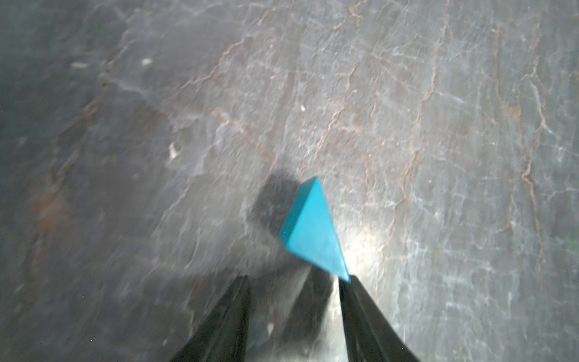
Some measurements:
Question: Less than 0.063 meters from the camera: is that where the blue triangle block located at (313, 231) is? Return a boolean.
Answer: false

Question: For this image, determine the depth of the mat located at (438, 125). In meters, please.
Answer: Looks like 0.134 meters.

